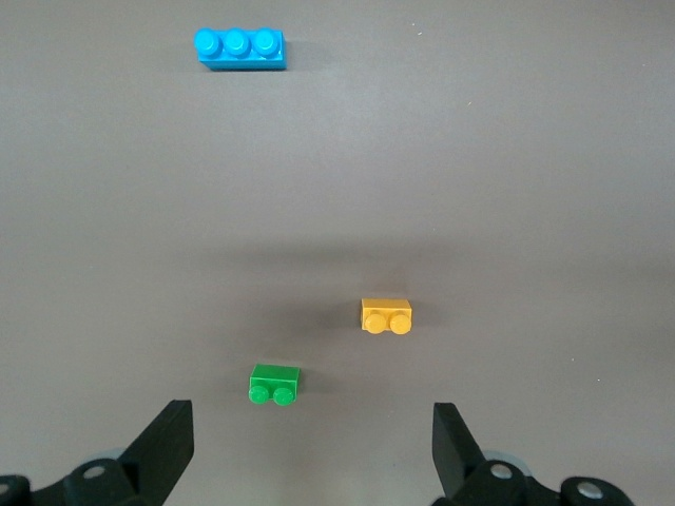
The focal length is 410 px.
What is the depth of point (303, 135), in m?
0.507
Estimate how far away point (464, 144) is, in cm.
51.0
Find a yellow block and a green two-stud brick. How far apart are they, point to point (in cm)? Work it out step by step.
Yellow block: pixel (387, 314), depth: about 52.0 cm
Green two-stud brick: pixel (275, 385), depth: about 54.1 cm
Difference across the image: about 17.5 cm
Depth difference = 54.1 - 52.0 = 2.1 cm
Distance = sqrt(difference across the image^2 + depth difference^2) = sqrt(17.5^2 + 2.1^2) = 17.6 cm
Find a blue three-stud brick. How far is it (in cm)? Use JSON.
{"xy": [240, 47], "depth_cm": 44.4}
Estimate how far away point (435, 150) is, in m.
0.512
